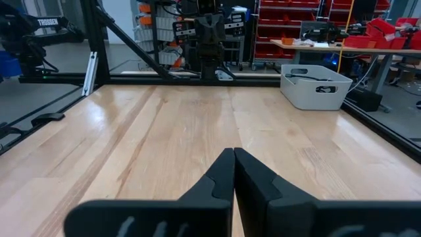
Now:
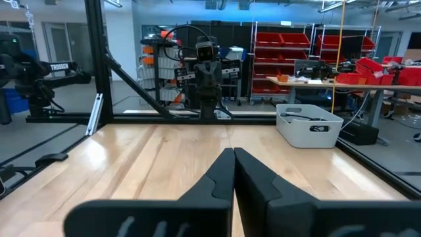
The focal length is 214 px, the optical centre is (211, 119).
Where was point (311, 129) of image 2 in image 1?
[317, 90]
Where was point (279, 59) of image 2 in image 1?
[285, 21]
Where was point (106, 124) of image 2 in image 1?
[103, 85]
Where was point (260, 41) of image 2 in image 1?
[265, 0]
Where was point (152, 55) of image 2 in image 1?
[149, 15]
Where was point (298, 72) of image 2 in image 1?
[304, 34]
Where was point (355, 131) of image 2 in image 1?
[358, 98]
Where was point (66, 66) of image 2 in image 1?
[56, 22]
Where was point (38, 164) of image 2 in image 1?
[34, 124]
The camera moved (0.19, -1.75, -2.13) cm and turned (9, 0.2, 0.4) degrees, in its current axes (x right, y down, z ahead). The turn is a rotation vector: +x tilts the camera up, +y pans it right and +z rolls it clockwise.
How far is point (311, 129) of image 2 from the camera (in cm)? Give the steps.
In image 1: (317, 90)
Lens distortion: small
Corrected for the turn = (317, 90) rotated by (-9, -0.2, -0.4) degrees = (315, 123)
Parallax in y = 123 - 129 = -6 px, too small to triangulate
Estimated depth ≈ 56.5 cm
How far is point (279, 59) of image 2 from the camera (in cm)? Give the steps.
In image 1: (285, 21)
Lens distortion: small
Corrected for the turn = (285, 21) rotated by (-9, -0.2, -0.4) degrees = (280, 59)
Parallax in x = 280 - 279 = 1 px, too small to triangulate
Estimated depth ≈ 429.4 cm
